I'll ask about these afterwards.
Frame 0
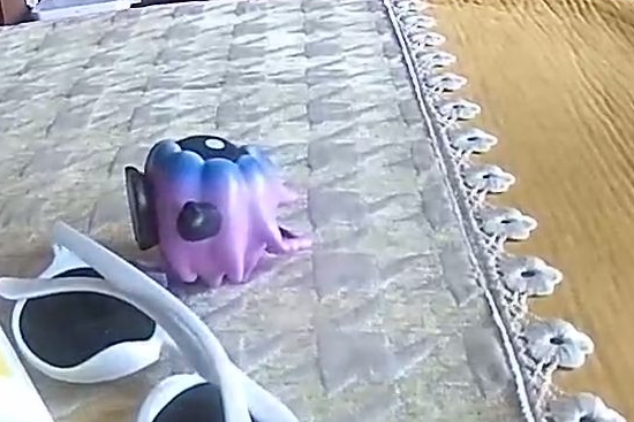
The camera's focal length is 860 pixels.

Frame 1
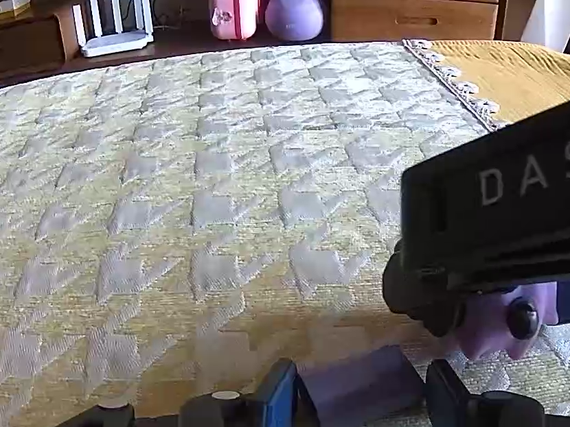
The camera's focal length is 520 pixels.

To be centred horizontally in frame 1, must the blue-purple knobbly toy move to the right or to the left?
left
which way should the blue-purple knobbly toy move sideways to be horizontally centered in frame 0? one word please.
right
